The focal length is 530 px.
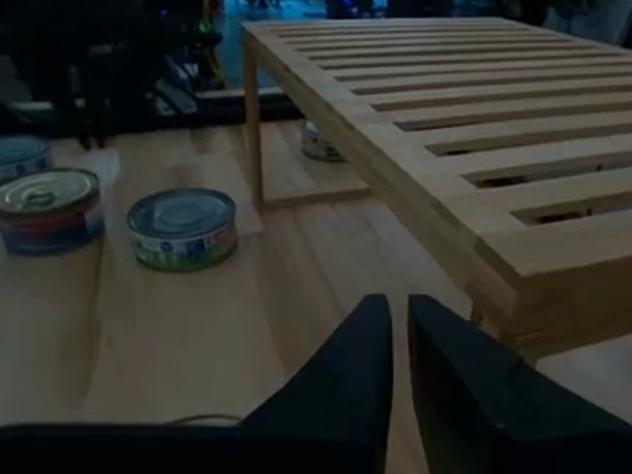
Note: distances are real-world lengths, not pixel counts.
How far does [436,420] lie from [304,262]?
34.6 centimetres

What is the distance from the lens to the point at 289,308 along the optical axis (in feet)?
1.240

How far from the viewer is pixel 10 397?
308mm

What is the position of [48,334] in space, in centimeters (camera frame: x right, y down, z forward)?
(-17.4, 6.3, 35.5)

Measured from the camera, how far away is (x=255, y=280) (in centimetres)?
40.9

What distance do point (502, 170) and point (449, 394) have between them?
4.33 inches

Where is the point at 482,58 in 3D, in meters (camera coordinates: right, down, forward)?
(0.106, -0.114, 0.328)

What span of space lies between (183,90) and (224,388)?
20.80 inches

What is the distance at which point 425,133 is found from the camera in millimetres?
200

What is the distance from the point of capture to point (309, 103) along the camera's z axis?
0.866ft

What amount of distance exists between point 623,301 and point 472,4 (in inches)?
168.42

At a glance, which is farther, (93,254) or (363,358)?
(93,254)

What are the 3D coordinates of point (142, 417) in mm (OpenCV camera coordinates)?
(-94, 98, 294)

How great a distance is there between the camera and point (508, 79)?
0.278 meters

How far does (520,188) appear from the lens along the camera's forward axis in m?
0.156

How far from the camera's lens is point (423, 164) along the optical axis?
0.563 ft

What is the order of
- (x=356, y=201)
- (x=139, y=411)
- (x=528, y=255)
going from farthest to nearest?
1. (x=356, y=201)
2. (x=139, y=411)
3. (x=528, y=255)

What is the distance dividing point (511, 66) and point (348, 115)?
14.8 cm

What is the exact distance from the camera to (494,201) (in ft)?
0.486

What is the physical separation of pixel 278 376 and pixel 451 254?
200 mm

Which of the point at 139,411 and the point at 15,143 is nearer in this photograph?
the point at 139,411

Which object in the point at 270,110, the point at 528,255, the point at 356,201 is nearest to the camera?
the point at 528,255

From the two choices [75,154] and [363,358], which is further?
[75,154]
